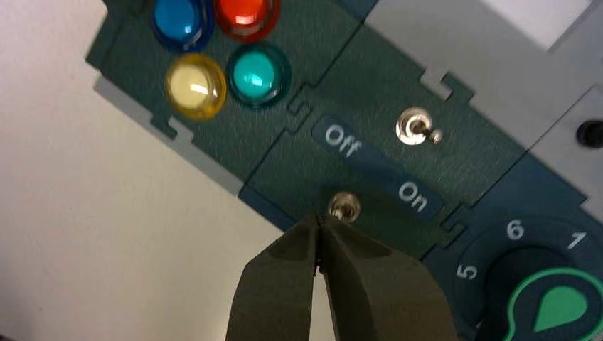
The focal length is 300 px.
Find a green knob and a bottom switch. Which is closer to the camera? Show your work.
Green knob: pixel (557, 305), depth ≈ 13.7 cm
Bottom switch: pixel (344, 207), depth ≈ 16.1 cm
Comparison: 13.7 < 16.1
Closer: green knob
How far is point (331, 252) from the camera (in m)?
0.110
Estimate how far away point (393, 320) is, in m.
0.070
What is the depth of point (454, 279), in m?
0.163
